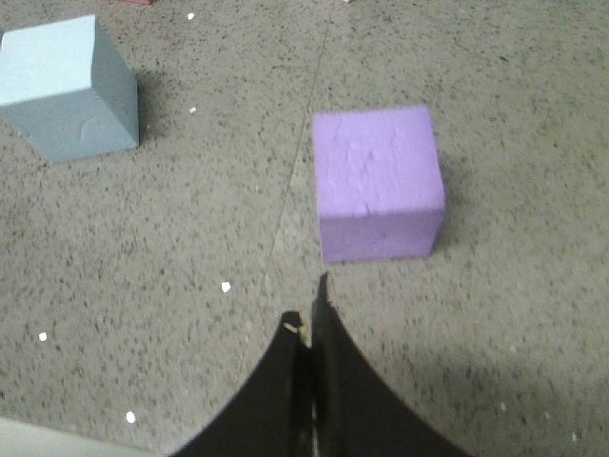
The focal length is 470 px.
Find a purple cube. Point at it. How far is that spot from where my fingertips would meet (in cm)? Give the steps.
Where the fingertips would meet: pixel (313, 346), depth ≈ 11.7 cm
Purple cube: pixel (377, 167), depth ≈ 22.1 cm
Ahead = object depth − fingertip depth = 22.1 − 11.7 = 10.4 cm
Right of the fingertips ≈ 3.3 cm
Down from the fingertips ≈ -5.6 cm
Distance = √(ahead² + right² + down²) = √(10.4² + 3.3² + (-5.6)²) = 12.3 cm
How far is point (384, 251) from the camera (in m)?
0.25
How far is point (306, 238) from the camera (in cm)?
27.2
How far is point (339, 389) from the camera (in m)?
0.08
